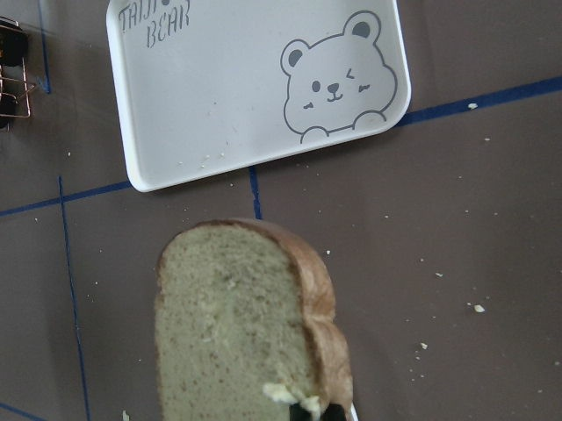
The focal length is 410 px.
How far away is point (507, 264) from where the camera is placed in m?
0.329

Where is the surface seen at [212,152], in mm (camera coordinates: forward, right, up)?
(476, -81, 67)

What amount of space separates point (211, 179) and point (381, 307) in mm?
241

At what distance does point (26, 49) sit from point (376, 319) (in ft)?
2.512

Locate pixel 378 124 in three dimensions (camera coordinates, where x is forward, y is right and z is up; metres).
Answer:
(0.371, 0.089, 0.078)

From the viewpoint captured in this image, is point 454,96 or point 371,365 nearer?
point 454,96

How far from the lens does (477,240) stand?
0.341 metres

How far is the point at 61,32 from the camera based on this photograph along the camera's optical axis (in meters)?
0.659

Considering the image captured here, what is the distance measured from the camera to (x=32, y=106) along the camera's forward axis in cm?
72.8

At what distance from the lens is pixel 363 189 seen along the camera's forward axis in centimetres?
39.7

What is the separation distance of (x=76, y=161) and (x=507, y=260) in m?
0.617

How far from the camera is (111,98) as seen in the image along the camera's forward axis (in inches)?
23.18

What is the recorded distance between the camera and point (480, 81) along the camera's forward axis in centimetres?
33.7

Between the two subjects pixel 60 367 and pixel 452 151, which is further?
pixel 60 367

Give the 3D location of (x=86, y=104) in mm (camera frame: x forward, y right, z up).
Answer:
(626, -301, 162)

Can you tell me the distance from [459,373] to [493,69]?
0.845 feet

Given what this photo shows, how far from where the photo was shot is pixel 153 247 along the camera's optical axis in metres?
0.551

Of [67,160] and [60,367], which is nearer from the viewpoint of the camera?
[67,160]

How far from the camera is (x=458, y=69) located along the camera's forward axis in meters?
0.347

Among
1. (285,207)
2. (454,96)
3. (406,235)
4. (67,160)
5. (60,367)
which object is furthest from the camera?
(60,367)

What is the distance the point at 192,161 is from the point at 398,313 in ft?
0.958

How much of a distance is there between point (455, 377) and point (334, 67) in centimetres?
30.1

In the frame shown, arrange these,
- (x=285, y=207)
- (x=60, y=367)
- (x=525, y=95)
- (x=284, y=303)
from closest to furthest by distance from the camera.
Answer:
(x=284, y=303), (x=525, y=95), (x=285, y=207), (x=60, y=367)
